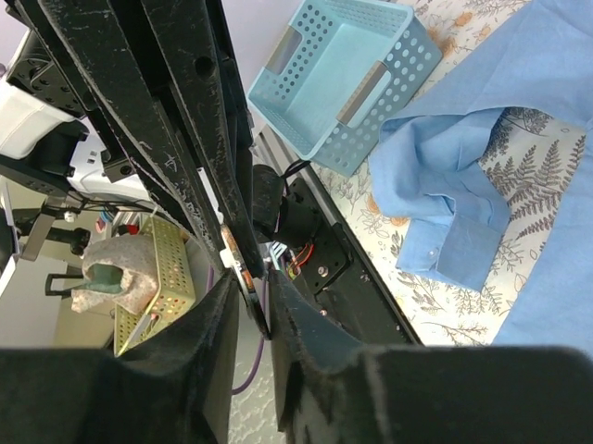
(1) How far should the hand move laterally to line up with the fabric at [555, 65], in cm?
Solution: The left/right displacement of the fabric at [555, 65] relative to the tool tip is 27.2 centimetres to the right.
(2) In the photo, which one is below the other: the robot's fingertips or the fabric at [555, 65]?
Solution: In the photo, the robot's fingertips are below the fabric at [555, 65].
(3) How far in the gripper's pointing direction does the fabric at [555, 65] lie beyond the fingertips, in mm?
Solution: The axial distance from the jaws to the fabric at [555, 65] is 260 millimetres.
